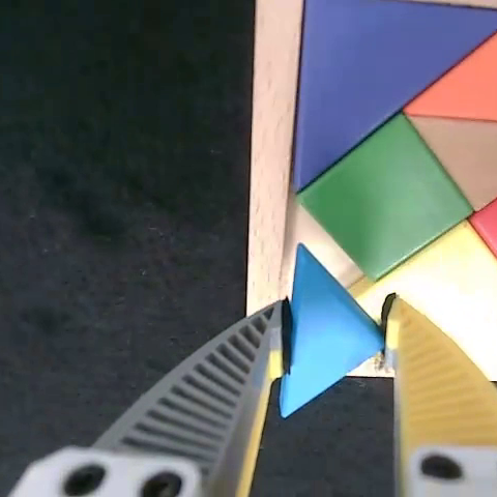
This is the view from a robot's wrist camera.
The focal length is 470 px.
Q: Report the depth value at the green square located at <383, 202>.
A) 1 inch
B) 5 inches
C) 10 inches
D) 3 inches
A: B) 5 inches
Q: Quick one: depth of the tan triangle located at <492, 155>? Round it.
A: 5 inches
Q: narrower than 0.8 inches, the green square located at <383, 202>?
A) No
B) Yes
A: A) No
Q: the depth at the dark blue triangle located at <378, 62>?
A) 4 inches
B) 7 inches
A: A) 4 inches
